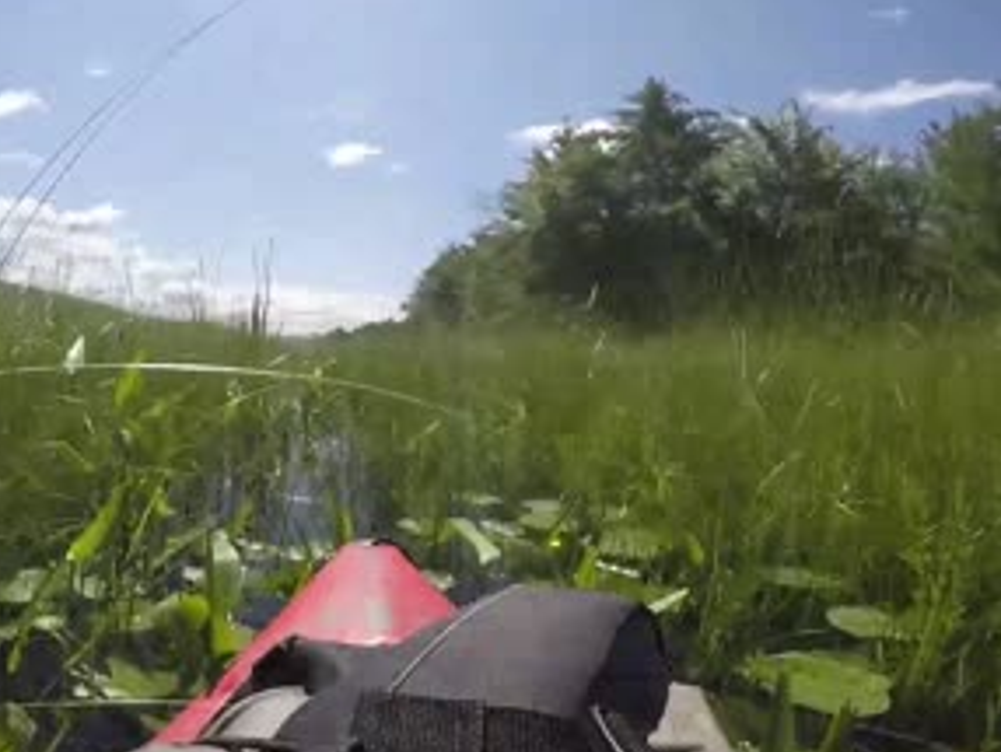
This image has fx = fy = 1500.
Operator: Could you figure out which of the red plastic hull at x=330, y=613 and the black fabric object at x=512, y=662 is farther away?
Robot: That would be the red plastic hull.
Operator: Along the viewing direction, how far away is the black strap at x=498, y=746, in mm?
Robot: Around 965 millimeters.
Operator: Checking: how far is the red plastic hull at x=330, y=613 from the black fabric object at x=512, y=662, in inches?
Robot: Estimated: 24 inches.
